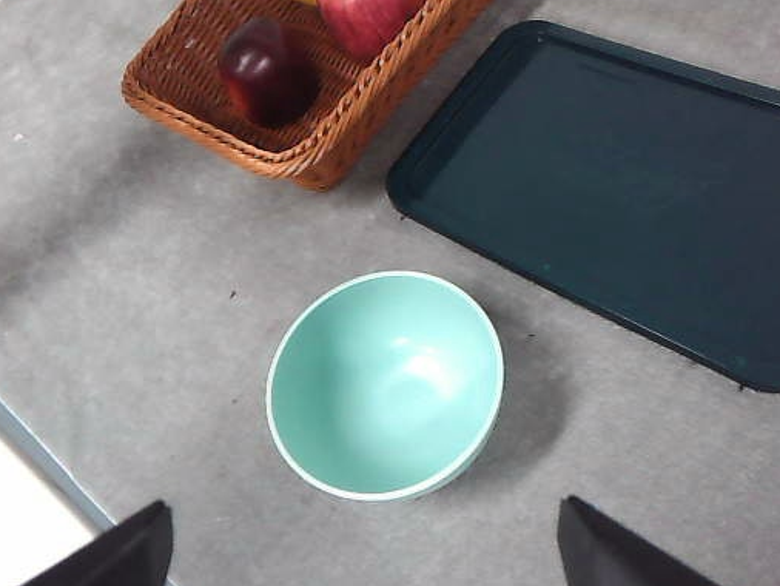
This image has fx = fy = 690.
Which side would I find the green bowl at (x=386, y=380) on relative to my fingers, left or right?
right
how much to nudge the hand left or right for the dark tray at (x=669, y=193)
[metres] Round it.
0.17 metres to the right
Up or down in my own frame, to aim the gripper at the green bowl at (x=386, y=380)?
down
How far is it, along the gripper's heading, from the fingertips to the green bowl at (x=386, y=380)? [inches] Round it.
~10 inches
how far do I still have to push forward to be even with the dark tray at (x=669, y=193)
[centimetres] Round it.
~29 centimetres
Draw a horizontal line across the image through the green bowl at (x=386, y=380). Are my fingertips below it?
yes
